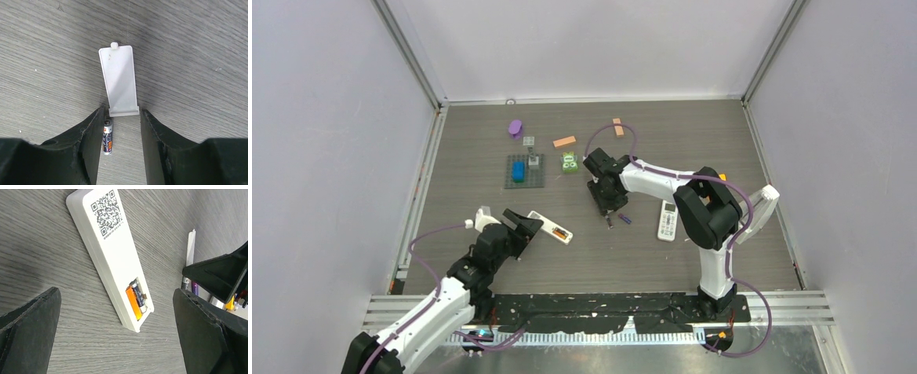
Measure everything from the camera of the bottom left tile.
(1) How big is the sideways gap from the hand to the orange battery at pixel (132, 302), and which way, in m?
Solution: right 0.010 metres
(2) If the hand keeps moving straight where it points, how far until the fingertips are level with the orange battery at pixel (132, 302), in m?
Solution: approximately 0.028 metres
